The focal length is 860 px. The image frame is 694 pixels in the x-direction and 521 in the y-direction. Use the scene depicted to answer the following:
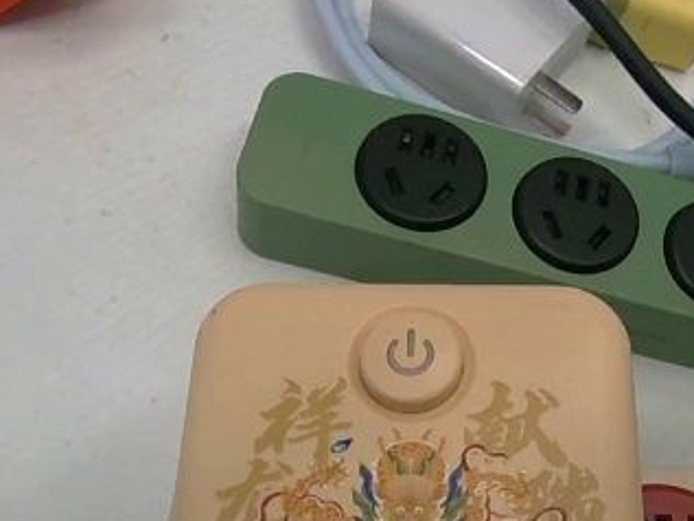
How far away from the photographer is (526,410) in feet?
0.327

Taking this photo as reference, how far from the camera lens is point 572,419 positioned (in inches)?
3.88

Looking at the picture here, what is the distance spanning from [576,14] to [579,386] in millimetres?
199

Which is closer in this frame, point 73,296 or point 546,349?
point 546,349

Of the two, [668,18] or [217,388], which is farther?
[668,18]

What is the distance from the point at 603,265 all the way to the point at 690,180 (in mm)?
55

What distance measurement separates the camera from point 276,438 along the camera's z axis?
101 millimetres

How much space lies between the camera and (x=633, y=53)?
9.92 inches

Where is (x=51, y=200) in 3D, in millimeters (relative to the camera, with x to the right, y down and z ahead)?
(-82, -16, 258)

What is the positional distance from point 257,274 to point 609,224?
0.331ft

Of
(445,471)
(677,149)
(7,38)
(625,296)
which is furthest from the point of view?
(7,38)

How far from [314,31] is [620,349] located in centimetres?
21.2

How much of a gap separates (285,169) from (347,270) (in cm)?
3.4

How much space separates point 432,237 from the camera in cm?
23.0

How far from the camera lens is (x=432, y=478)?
96 mm

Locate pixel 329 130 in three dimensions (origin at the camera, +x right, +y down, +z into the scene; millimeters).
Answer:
(-4, -35, 242)

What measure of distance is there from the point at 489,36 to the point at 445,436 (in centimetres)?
19.1

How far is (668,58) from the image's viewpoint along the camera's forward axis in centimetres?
29.4

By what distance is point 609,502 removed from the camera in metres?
0.093

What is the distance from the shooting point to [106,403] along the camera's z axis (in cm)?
23.1

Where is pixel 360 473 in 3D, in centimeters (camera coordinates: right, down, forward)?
(0.1, 2.5, 9.7)

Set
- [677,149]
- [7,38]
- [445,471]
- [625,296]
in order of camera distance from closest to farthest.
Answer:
[445,471] < [625,296] < [677,149] < [7,38]

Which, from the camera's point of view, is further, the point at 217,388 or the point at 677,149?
the point at 677,149
